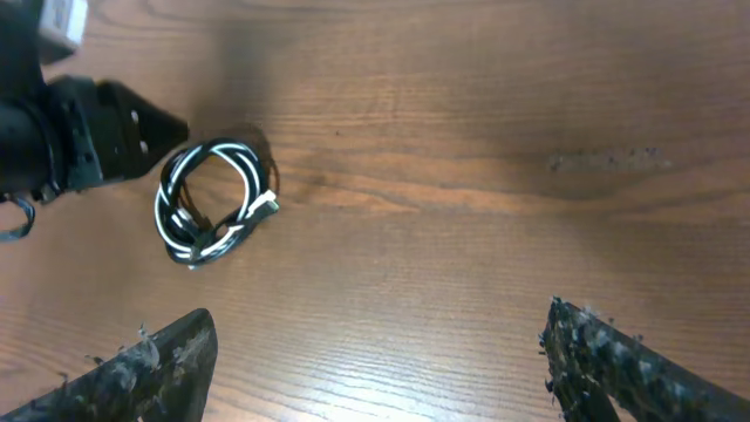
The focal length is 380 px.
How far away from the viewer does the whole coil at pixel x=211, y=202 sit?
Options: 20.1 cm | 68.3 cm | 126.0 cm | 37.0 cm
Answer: 37.0 cm
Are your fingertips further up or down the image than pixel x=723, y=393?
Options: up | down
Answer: up
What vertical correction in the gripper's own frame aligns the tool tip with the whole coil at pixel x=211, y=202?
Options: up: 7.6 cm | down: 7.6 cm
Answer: down: 7.6 cm
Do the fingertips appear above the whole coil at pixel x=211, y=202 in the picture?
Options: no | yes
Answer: no
